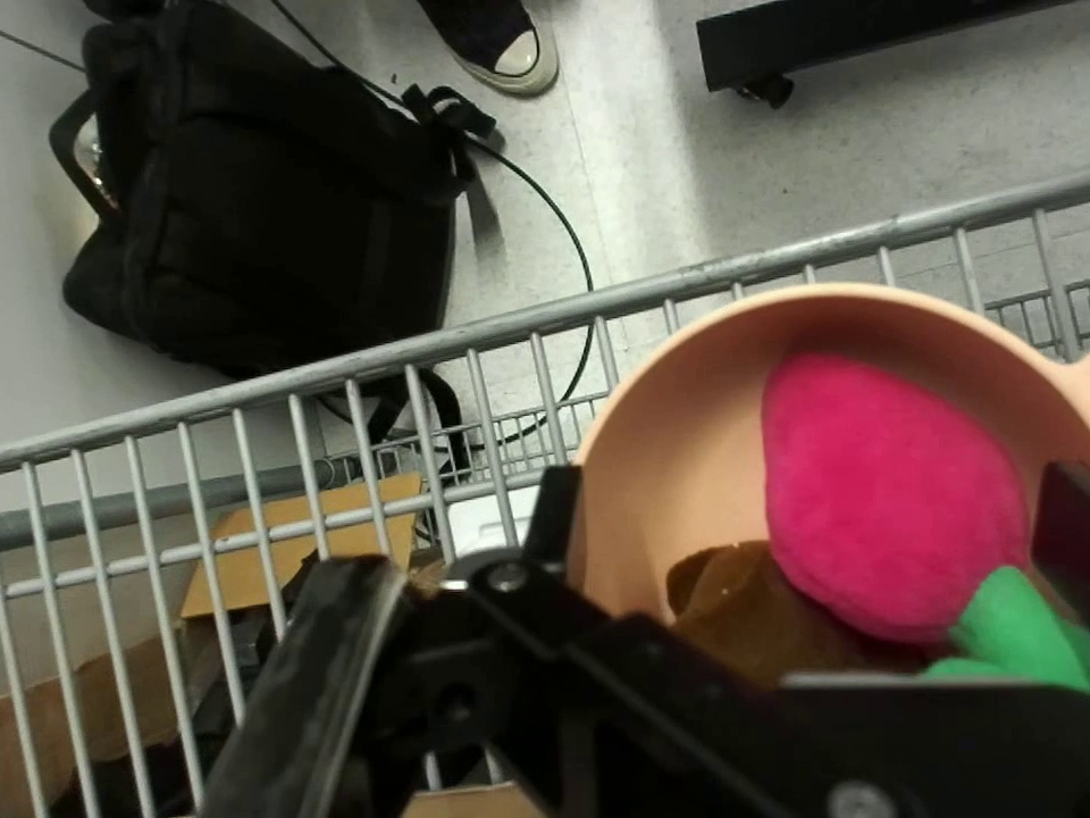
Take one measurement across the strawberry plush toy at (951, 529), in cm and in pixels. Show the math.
Physical span ≈ 4.7 cm
Edge pixels: (878, 636), (1005, 452)
Apparent span = √((1005 − 878)² + (636 − 452)²) = 224 px
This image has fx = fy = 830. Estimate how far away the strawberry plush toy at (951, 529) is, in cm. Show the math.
Distance = focal length × physical span ÷ apparent span = 830 × 4.7 ÷ 224 = 17.4 cm
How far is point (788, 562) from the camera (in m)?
0.166
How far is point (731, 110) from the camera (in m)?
0.925
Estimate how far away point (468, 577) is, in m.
0.114
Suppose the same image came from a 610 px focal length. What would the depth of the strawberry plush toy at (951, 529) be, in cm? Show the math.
Distance = focal length × physical span ÷ apparent span = 610 × 4.7 ÷ 224 = 12.8 cm
